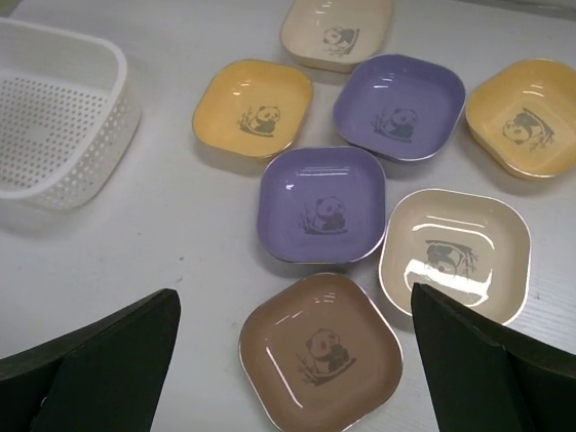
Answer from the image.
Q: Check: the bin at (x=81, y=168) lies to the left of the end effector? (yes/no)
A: Yes.
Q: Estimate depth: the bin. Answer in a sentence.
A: From where the picture was taken, the bin is about 47.1 cm away.
